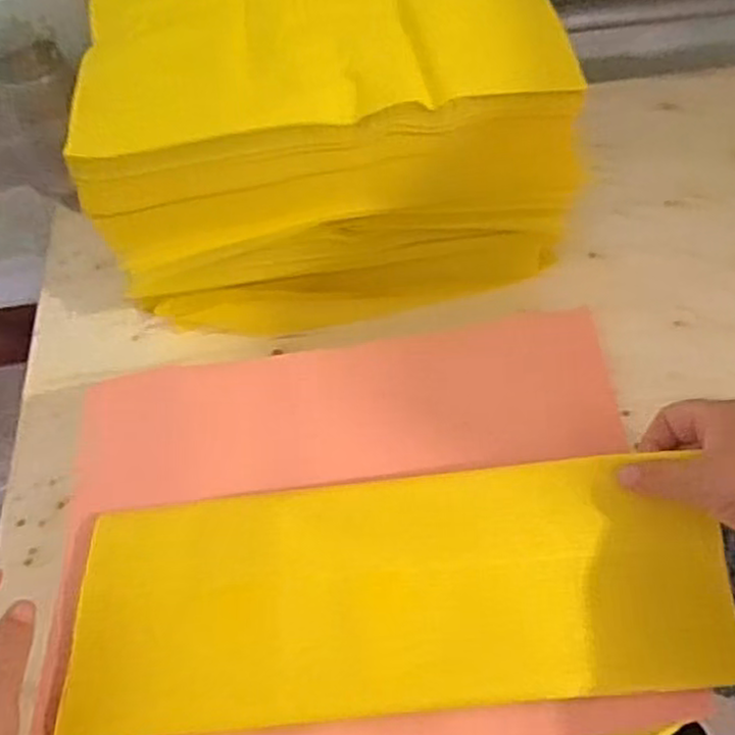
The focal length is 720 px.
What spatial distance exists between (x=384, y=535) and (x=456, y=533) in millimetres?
41

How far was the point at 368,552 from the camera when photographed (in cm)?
40.5

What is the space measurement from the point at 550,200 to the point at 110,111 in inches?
13.21

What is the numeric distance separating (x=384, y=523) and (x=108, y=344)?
368 mm

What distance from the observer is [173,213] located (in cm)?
52.9

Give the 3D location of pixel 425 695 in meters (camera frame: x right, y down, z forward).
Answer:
(0.032, 0.176, 0.384)

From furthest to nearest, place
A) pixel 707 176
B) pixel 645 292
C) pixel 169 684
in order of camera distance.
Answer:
1. pixel 707 176
2. pixel 645 292
3. pixel 169 684

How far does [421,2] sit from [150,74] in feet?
0.678

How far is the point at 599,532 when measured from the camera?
39.5 cm

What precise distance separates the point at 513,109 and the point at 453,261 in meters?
0.158

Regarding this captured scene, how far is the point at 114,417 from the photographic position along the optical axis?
1.583 feet

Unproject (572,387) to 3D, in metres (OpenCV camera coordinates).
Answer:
(0.141, 0.014, 0.484)

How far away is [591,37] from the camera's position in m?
0.844

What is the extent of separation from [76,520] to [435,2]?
445 mm

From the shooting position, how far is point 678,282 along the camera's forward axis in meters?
0.634

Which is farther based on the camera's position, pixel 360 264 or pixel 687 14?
pixel 687 14

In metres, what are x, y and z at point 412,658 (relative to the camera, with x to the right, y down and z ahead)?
(0.026, 0.157, 0.388)

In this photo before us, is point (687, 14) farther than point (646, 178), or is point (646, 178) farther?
point (687, 14)

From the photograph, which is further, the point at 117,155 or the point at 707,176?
the point at 707,176

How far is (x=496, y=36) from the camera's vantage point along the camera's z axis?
0.523 metres

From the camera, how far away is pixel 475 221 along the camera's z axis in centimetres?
60.0

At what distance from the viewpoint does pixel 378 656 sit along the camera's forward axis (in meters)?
0.389

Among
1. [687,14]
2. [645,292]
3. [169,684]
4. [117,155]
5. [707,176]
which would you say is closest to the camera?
[169,684]
